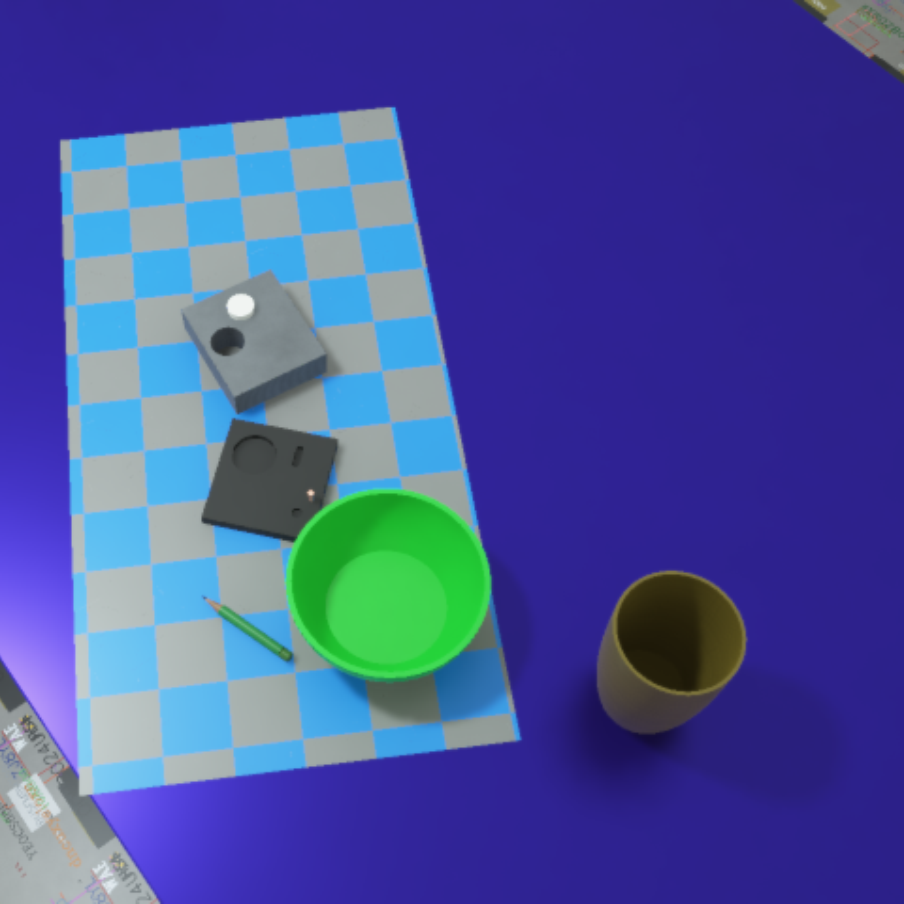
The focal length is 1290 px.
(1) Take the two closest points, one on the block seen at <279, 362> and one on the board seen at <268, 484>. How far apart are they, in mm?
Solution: Approx. 10 millimeters
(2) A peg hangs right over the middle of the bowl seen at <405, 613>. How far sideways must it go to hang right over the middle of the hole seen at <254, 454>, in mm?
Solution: Approx. 181 millimeters
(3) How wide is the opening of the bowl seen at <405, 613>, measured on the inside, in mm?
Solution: Approx. 153 millimeters
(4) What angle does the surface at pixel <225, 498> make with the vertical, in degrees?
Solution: Approx. 90°
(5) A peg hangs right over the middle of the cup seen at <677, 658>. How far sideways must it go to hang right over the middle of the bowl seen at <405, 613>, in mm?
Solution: Approx. 217 millimeters
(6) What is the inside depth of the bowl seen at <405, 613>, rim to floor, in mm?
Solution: Approx. 56 millimeters
